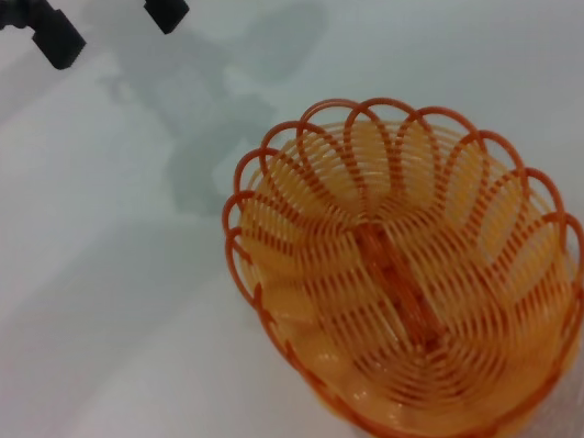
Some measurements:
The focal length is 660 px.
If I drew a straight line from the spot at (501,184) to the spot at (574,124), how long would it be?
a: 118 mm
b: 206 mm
a
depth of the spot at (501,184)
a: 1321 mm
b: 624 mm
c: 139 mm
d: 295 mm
d
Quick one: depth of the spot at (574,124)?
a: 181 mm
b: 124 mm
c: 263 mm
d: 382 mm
d
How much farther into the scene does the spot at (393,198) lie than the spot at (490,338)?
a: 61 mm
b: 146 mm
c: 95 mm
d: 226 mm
a
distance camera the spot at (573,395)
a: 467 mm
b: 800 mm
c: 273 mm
c
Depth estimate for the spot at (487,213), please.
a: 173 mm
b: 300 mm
b
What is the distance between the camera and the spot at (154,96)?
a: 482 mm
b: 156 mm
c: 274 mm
a
